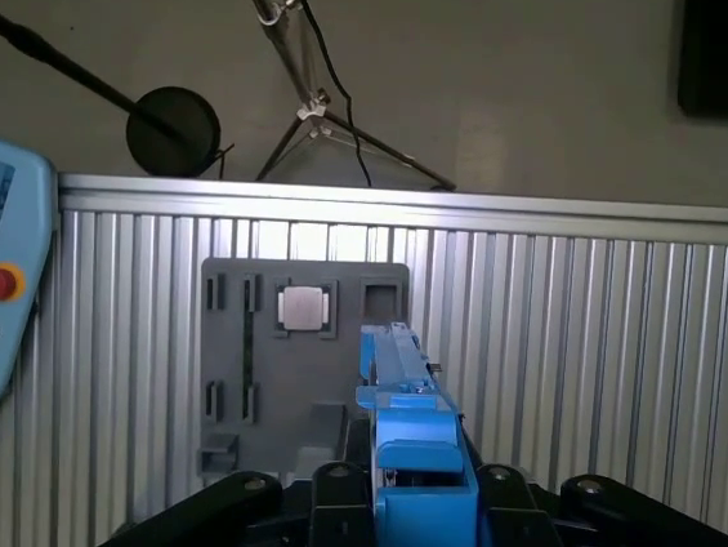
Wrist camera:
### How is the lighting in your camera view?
Fairly dim, with bright reflections on the metal

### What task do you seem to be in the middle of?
I seem to be placing or removing small parts, such as a square metal chip, in a grey holder.

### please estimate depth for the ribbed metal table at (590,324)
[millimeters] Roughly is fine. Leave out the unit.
523

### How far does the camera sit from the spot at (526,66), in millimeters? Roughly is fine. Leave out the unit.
1325

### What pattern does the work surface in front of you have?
It has parallel ridges and grooves running away from you.

